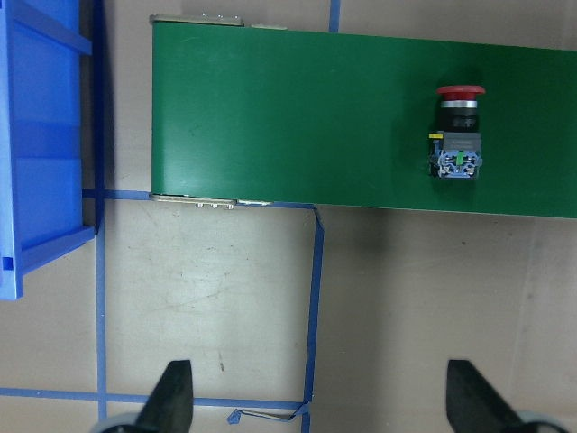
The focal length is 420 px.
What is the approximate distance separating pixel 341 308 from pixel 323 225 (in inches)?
3.80

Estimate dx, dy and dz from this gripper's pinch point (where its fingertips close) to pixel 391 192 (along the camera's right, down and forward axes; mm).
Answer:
(79, -81, 220)

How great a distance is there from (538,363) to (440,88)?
0.346m

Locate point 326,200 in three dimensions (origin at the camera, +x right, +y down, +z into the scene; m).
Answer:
(0.033, -0.016, 0.380)

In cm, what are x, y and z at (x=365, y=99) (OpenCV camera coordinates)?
(6.6, -10.5, 37.1)

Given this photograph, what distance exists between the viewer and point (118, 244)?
456 mm

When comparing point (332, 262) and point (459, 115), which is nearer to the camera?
point (459, 115)

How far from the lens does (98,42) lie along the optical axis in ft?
1.390

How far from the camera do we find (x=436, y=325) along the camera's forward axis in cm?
47.7

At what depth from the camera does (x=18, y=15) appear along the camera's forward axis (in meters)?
0.305

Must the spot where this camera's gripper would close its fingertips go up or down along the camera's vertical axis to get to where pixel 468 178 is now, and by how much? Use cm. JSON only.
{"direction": "up", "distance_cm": 9.2}

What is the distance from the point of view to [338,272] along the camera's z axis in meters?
0.465

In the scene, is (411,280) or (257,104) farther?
(411,280)

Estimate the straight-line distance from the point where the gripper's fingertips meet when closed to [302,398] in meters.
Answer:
0.361

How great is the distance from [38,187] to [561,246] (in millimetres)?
533

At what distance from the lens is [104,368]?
1.568ft

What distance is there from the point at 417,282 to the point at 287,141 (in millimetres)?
224

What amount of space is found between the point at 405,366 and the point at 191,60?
39.7cm

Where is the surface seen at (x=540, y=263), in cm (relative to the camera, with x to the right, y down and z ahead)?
(28.0, 5.1, 46.8)

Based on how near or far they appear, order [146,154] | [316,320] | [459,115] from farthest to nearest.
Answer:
[316,320], [146,154], [459,115]

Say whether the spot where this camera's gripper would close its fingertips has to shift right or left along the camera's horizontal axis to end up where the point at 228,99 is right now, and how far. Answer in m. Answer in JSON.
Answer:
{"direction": "left", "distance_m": 0.067}

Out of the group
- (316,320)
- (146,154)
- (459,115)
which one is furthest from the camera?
(316,320)

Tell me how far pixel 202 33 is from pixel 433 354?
416mm

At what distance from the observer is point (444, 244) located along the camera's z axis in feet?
1.518

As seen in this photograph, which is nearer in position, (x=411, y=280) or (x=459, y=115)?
(x=459, y=115)

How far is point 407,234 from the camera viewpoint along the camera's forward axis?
460mm

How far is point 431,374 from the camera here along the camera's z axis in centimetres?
48.6
